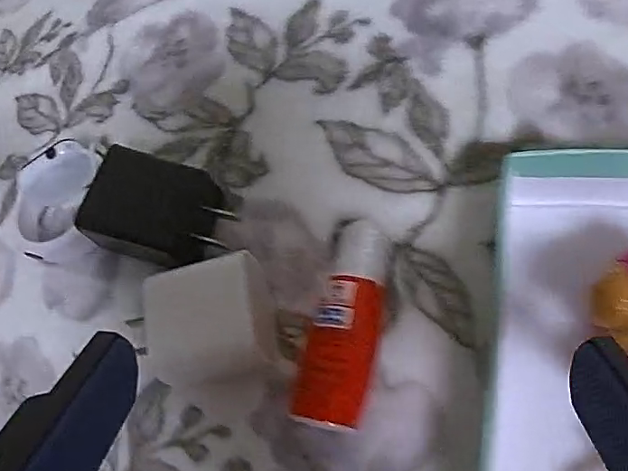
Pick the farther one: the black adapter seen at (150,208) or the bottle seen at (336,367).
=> the black adapter
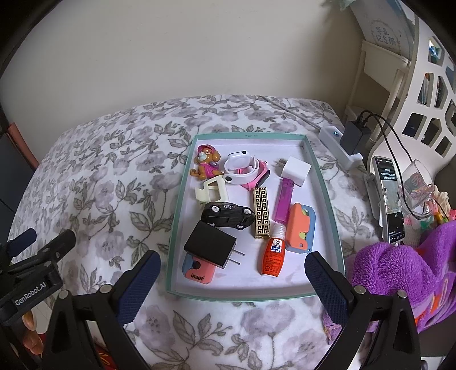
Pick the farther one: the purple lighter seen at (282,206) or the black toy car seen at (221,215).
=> the purple lighter
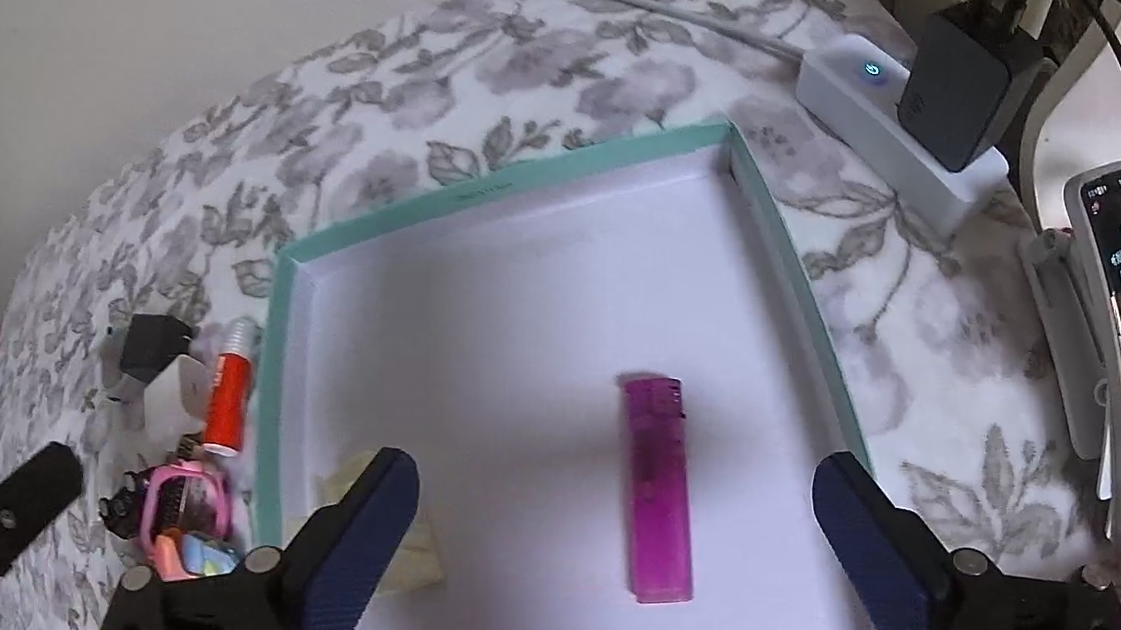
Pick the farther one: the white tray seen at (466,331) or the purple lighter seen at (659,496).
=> the white tray
